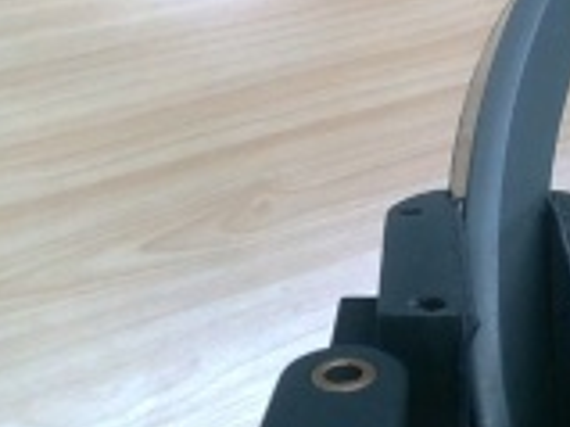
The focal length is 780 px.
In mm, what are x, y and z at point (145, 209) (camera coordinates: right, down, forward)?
(-66, -1, 406)

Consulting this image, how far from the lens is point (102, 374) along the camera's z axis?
0.368 meters

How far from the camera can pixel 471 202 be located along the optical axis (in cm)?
10.0

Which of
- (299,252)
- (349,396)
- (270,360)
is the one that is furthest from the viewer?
(299,252)

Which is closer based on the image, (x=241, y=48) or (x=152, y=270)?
(x=152, y=270)

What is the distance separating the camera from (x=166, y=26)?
45.6 cm

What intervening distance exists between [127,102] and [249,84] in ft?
0.207

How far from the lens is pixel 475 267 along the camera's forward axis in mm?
96

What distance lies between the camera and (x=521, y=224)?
0.320 ft

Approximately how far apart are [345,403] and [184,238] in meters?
0.333

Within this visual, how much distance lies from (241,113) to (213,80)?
0.025 metres

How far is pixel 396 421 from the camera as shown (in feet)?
0.224

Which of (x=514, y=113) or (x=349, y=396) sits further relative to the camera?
(x=514, y=113)

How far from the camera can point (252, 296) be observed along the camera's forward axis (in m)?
0.388

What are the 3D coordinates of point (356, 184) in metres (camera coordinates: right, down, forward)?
(0.039, -0.015, 0.421)

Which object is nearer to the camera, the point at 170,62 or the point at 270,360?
the point at 270,360

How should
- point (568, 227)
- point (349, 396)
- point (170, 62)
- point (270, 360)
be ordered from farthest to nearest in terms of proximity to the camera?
point (170, 62) > point (270, 360) > point (568, 227) > point (349, 396)

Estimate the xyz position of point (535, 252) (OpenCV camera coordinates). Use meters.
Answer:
(0.032, 0.005, 0.097)

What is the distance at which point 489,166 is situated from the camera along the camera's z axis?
100 millimetres

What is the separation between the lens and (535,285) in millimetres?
95

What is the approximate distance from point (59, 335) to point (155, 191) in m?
0.083

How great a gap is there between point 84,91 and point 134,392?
161 mm

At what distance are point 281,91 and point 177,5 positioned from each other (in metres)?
0.076
